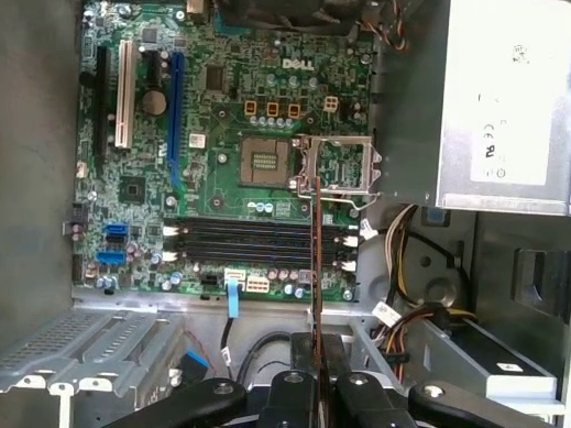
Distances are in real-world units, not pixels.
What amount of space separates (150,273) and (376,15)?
0.275m

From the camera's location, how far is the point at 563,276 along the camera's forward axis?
0.793ft

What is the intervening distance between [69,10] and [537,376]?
41.6cm

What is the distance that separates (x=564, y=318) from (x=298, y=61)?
26.9 centimetres

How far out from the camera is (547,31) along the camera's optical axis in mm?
232

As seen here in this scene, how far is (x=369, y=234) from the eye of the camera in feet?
1.241

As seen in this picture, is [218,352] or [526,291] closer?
[526,291]

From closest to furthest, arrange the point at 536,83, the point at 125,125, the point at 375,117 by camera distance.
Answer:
1. the point at 536,83
2. the point at 125,125
3. the point at 375,117

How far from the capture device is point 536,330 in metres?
0.274

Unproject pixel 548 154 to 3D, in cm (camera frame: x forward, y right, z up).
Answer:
(23.7, 14.5, 3.3)

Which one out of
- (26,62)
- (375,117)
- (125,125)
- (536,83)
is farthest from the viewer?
(375,117)

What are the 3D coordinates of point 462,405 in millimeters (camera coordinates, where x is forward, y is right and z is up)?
(99, 41, -44)

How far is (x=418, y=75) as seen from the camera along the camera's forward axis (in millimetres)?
276

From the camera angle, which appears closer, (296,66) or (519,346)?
(519,346)

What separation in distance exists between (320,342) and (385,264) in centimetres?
24.8

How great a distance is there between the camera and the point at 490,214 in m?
0.376

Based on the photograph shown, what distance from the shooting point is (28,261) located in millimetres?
306

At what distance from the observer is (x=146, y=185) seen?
0.369 meters

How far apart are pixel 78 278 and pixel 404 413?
33.9cm

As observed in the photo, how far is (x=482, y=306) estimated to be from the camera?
1.195ft

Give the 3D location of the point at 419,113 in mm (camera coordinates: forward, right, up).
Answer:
(270, 83, 62)

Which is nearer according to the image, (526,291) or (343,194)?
(526,291)

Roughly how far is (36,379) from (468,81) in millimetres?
283
